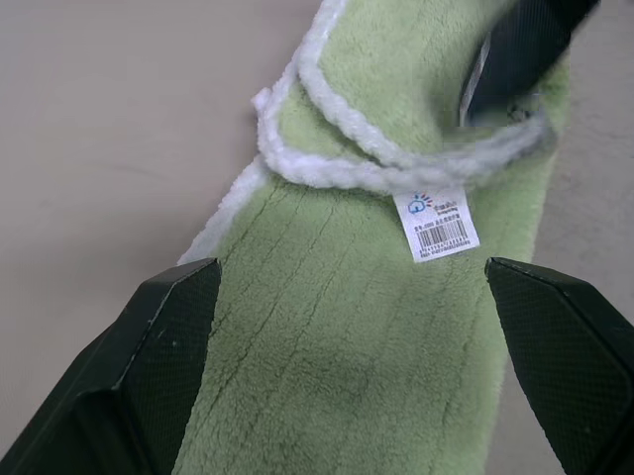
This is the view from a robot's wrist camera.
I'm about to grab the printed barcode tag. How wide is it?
roughly 24 mm
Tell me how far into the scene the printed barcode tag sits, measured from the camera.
140 mm or so.
